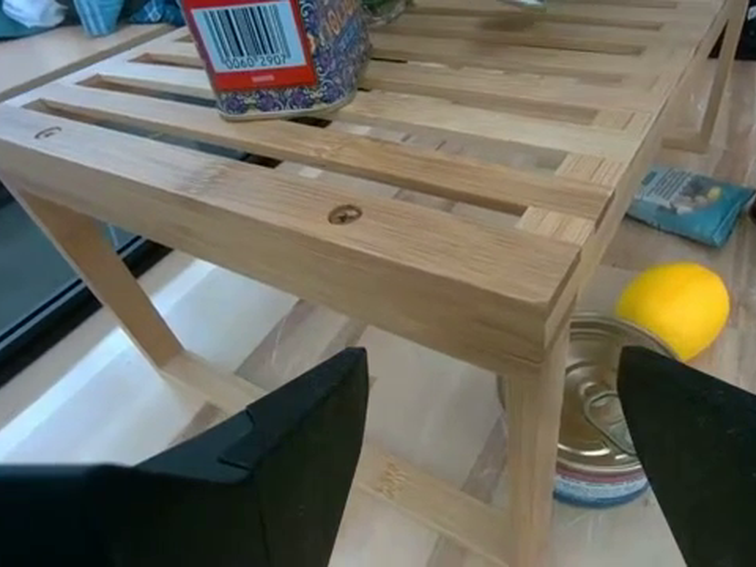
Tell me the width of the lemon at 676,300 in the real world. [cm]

5.0 cm

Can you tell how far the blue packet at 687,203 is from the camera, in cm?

36.2 cm

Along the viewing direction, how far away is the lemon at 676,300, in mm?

267 mm

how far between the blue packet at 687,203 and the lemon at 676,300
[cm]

12.7 cm

